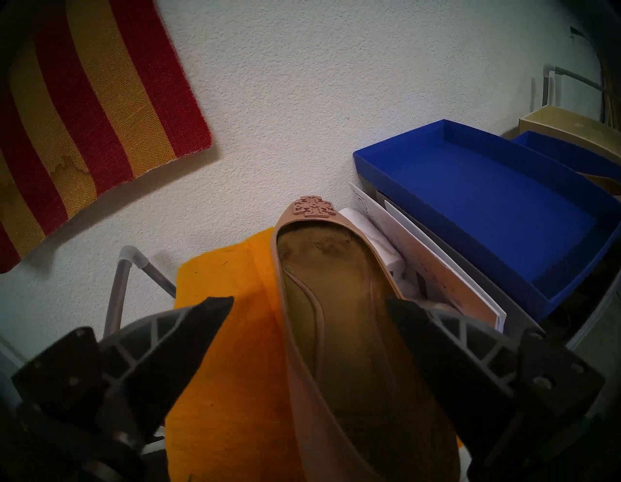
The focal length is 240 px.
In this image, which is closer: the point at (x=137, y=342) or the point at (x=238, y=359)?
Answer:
the point at (x=137, y=342)
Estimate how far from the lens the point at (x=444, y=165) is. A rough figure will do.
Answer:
31 cm
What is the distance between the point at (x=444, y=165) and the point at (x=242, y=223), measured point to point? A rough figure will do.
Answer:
30 cm
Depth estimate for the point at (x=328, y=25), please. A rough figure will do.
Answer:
24 cm
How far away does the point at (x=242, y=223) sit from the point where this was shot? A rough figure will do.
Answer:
34 cm
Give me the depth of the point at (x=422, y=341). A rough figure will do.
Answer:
8 cm
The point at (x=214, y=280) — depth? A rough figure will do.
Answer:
21 cm
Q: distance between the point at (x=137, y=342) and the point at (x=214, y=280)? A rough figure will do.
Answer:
15 cm
